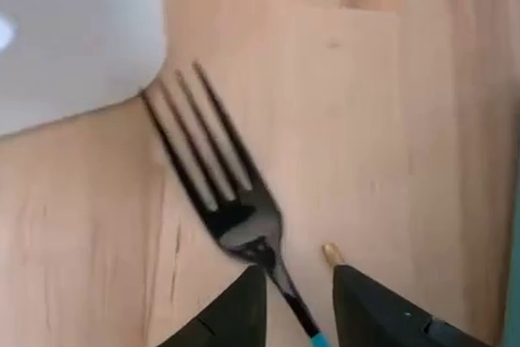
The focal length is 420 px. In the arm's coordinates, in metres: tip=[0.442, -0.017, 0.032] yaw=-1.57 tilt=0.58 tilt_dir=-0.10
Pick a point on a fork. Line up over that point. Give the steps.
Fork: at (245, 219)
Spot straight below the gripper: (289, 285)
Gap right in the image ~ -0.015 m
Gap up in the image ~ 0.021 m
Image right, in the arm's axes = (cos(yaw), sin(yaw)) = (cos(-1.57), sin(-1.57)) = (0.001, -1.000)
Image up, in the arm's axes = (-sin(yaw), cos(yaw)) = (1.000, 0.001)
Move = gap right * image right + gap up * image up = -0.015 * (0.001, -1.000) + 0.021 * (1.000, 0.001) = (0.021, 0.015) m
Target = tip + move = (0.442, -0.017) + (0.021, 0.015) = (0.463, -0.002) m
Distance to move = sqrt(0.021**2 + 0.015**2) = 0.026 m
Lined up already (within 0.02 m)? 0.026 >= 0.02, so no
